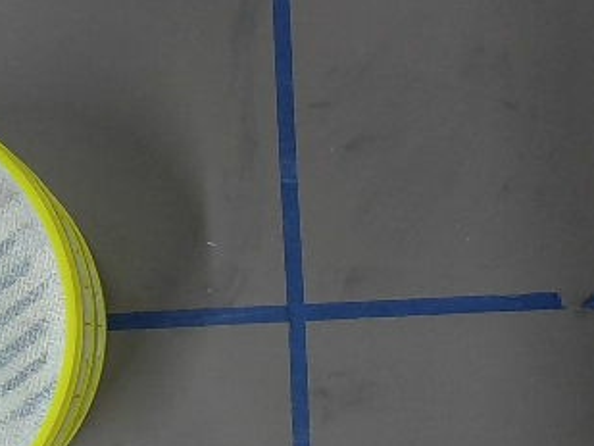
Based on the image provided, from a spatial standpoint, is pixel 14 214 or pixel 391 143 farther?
pixel 391 143

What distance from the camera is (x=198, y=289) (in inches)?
20.07

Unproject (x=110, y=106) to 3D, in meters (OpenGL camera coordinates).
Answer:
(-0.108, 0.067, -0.515)

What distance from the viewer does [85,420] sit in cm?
49.6

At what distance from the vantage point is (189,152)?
0.517 metres

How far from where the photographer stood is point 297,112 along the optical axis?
0.525 m

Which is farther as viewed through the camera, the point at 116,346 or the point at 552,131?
the point at 552,131

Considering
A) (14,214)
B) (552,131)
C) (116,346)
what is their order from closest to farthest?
(14,214) → (116,346) → (552,131)

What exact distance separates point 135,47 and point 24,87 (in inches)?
2.70

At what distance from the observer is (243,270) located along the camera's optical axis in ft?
1.684

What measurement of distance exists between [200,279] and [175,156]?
0.238 ft

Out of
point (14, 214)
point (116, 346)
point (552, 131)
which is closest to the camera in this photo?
point (14, 214)

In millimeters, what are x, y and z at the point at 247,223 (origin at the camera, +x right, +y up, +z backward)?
(-29, -1, -516)

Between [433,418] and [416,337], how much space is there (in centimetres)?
4.8

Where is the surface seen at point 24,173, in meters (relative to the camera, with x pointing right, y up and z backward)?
(-0.120, 0.022, -0.386)

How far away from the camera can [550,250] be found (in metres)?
0.532

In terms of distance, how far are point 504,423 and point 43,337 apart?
271 millimetres

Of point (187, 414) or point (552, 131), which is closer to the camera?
point (187, 414)

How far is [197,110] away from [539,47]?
20.1 cm

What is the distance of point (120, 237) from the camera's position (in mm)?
508

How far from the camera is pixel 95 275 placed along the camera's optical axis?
48.4 centimetres

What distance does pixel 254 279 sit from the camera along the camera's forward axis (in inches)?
20.22

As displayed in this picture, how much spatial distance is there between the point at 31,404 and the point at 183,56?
22.2 centimetres
